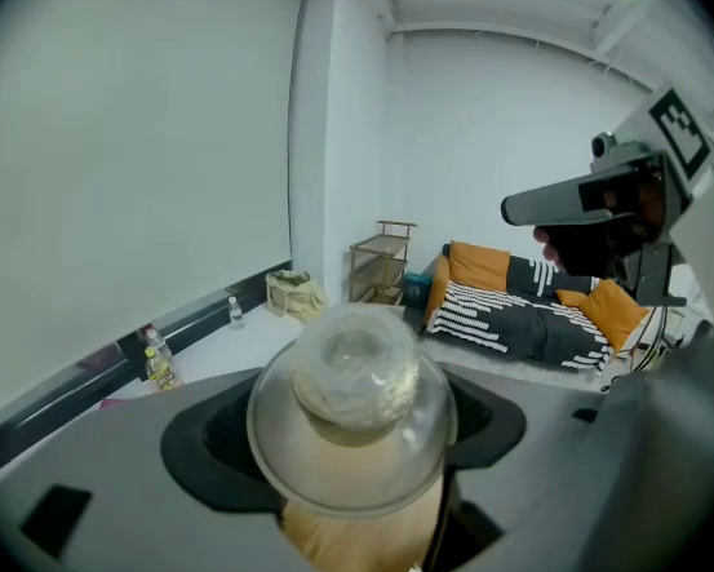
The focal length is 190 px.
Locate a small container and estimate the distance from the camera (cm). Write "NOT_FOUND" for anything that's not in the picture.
[354, 398], 6 centimeters
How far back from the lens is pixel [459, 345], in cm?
Maybe 147 centimeters.
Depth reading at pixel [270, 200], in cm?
87 centimeters or so.
